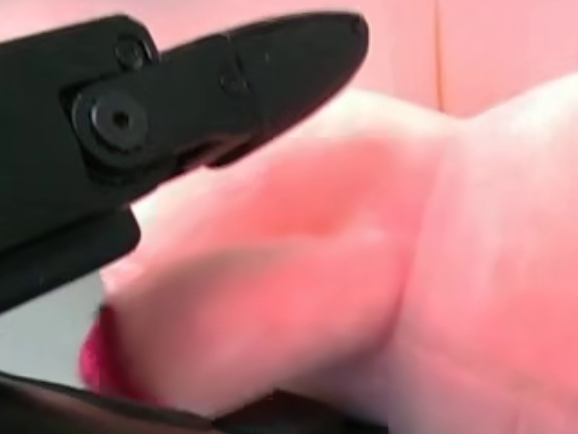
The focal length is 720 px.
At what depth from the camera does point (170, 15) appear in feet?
0.597

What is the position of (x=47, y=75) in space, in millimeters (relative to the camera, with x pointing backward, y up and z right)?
(-80, 15, -27)

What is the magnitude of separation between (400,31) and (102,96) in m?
0.104

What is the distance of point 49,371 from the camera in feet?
1.104

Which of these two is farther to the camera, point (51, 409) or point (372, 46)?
point (372, 46)

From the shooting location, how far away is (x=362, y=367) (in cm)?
11.2

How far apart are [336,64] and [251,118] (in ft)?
0.063

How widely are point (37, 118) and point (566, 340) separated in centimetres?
7.6

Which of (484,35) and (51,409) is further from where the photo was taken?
(484,35)

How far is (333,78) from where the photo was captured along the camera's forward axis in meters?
0.107

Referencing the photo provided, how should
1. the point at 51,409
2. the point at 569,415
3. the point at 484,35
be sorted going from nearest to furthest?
the point at 51,409
the point at 569,415
the point at 484,35

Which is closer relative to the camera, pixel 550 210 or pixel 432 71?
pixel 550 210

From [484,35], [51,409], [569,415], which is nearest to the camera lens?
[51,409]

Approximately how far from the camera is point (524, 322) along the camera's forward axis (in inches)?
4.05

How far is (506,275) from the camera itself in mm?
105

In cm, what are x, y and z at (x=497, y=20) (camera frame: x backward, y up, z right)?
(-16.2, 4.3, 4.6)

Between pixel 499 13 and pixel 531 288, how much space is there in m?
0.080

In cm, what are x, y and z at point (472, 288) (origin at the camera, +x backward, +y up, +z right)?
(-10.7, -1.1, 2.8)

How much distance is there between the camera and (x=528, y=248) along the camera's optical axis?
10.5cm

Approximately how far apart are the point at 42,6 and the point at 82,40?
12.0 cm

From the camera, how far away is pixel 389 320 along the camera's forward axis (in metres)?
0.112

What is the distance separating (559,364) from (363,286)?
0.031 metres

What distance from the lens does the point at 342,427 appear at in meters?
0.118
